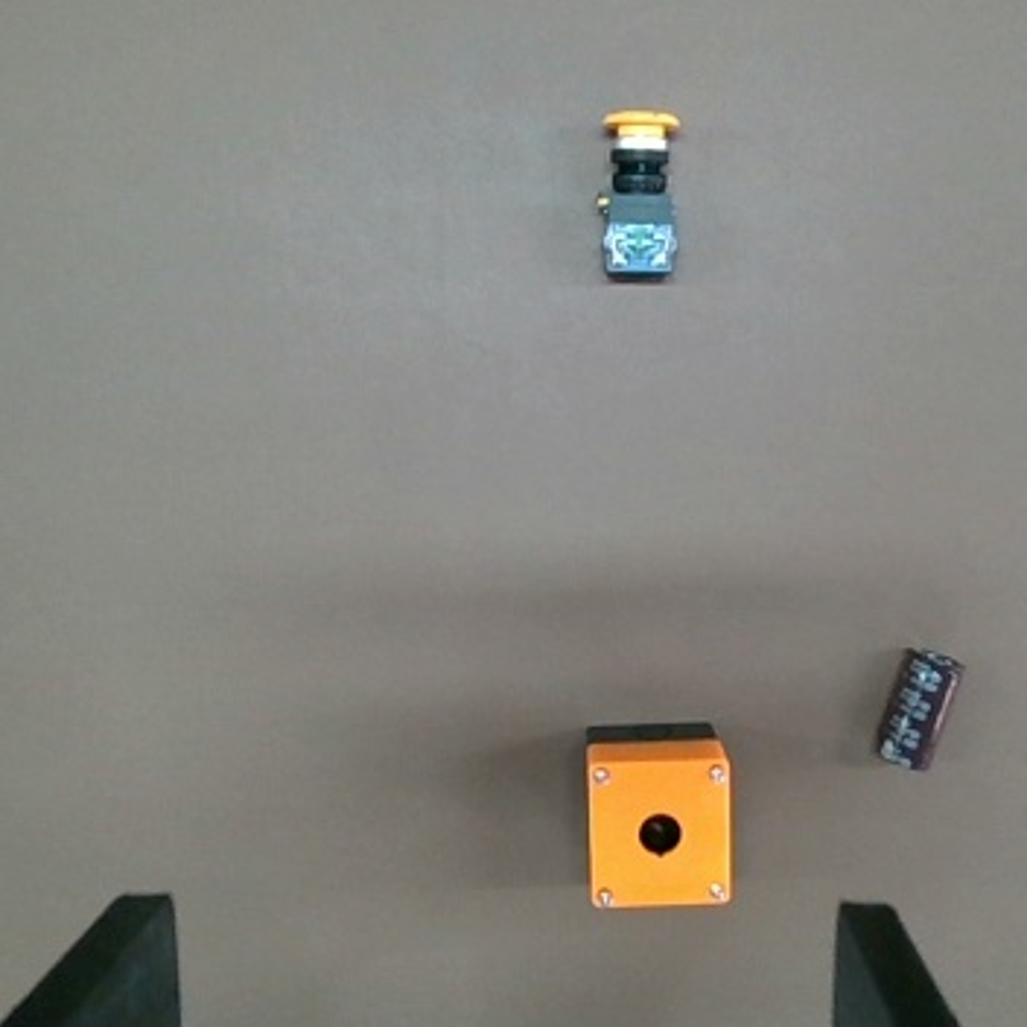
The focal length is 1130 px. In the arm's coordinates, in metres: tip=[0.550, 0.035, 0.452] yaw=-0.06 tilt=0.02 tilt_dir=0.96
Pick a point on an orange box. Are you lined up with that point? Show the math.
Orange box: at (657, 780)
Going straight down, the gripper lands at: (556, 543)
Error right in the image: about 0.051 m
Error up in the image: about -0.116 m
Image right, in the arm's axes = (cos(yaw), sin(yaw)) = (cos(-0.06), sin(-0.06)) = (0.998, -0.060)
Image up, in the arm's axes = (-sin(yaw), cos(yaw)) = (0.060, 0.998)
Move = error right * image right + error up * image up = 0.051 * (0.998, -0.060) + (-0.116) * (0.060, 0.998) = (0.044, -0.119) m
Target = tip + move = (0.550, 0.035) + (0.044, -0.119) = (0.594, -0.084) m
Length of the move = sqrt(0.044^2 + (-0.119)^2) = 0.127 m
Lined up (within 0.02 m)? 0.127 >= 0.02, so no
